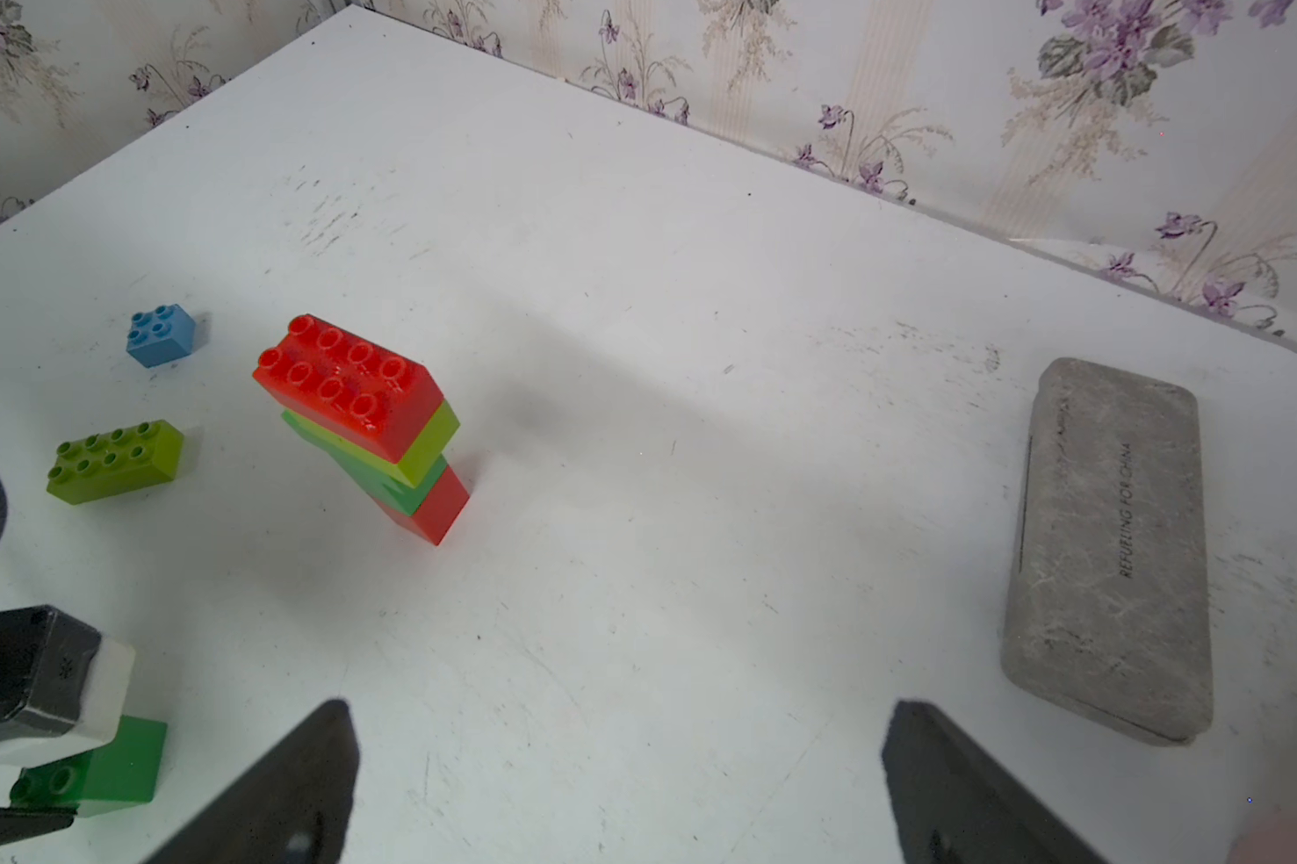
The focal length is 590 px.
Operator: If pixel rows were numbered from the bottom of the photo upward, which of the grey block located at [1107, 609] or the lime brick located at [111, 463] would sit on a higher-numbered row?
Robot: the lime brick
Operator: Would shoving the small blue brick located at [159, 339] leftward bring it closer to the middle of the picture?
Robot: no
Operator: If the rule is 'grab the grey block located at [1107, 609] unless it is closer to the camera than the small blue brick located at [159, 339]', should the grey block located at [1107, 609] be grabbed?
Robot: no
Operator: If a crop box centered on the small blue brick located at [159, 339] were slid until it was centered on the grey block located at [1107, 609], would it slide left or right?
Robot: right
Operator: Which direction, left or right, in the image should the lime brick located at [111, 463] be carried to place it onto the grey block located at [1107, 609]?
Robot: right
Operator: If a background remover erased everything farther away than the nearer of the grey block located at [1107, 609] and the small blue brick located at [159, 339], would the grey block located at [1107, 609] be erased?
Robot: no
